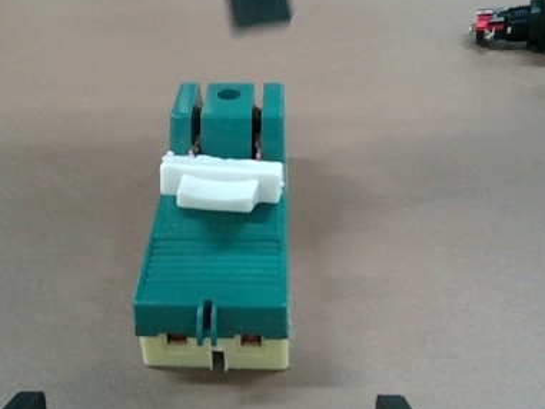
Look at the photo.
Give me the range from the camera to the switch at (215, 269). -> 162 millimeters.
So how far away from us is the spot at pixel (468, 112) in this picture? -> 297 millimeters.
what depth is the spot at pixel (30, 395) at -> 141 millimeters.
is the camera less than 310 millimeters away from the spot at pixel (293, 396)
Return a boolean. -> True
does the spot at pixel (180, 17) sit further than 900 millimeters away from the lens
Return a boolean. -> False
